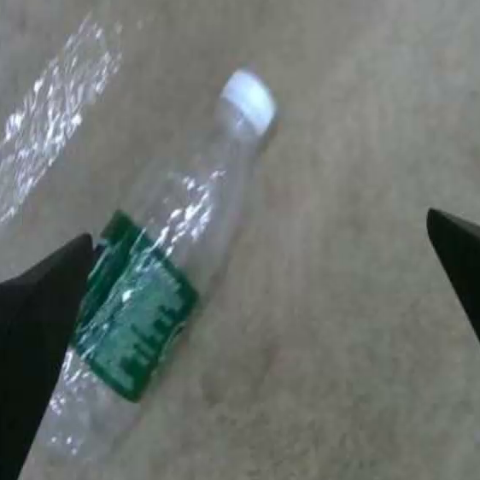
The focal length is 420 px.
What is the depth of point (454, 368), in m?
0.243
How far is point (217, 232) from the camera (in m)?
0.243
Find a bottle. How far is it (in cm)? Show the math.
Position in the image: (166, 241)
Opposite edges: (103, 232), (207, 292)
Size in pixels = √((207 − 103)² + (292 − 232)²) = 120 px
Real size ≈ 5.9 cm
Depth = focal length × real size ÷ size in pixels = 420 × 5.9 ÷ 120 = 20.6 cm
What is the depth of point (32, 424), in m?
0.089
